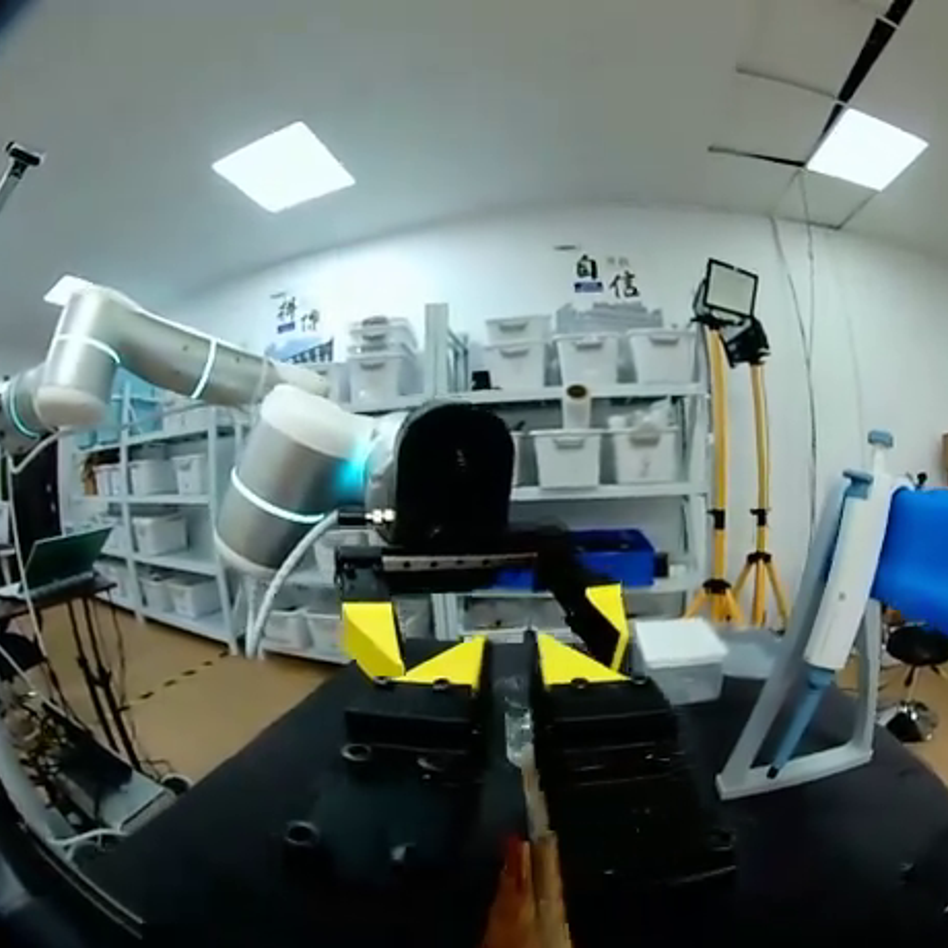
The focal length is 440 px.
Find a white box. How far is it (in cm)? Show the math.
Position in the image: (567, 452)
Edge pixels: (536, 458), (598, 458)
Apparent span = 598 - 536 = 62 px
Real span ≈ 24.8 cm
Depth = focal length · real span / apparent span = 440 · 24.8 / 62 = 176.0 cm
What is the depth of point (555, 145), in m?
1.69
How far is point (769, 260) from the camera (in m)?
2.11
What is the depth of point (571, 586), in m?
0.21
